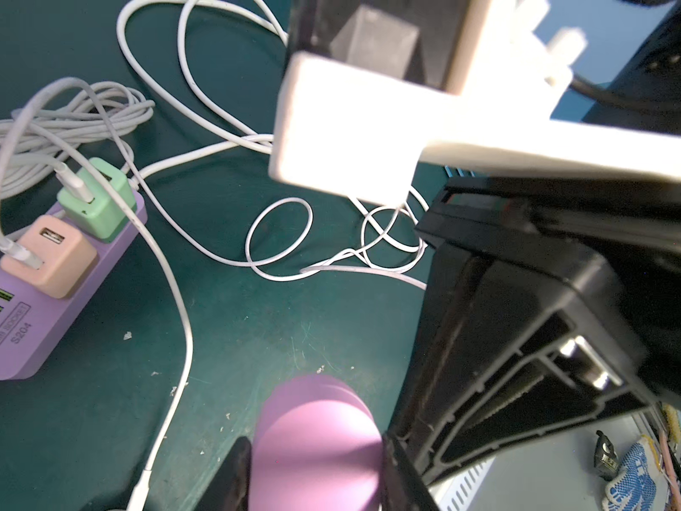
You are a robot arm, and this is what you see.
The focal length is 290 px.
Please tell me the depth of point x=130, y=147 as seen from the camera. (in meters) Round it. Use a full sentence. The distance from the camera to point x=130, y=147 is 0.25 m.
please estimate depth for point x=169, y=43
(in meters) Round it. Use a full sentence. Along the camera's viewing axis, point x=169, y=43 is 0.31 m out.
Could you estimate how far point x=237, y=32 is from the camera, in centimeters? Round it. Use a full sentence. Measured from the camera, point x=237, y=32 is 36 cm away.
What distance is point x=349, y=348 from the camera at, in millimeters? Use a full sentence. The depth of point x=349, y=348 is 333 mm.
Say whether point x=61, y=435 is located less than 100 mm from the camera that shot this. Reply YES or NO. NO
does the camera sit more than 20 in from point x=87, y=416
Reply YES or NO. NO
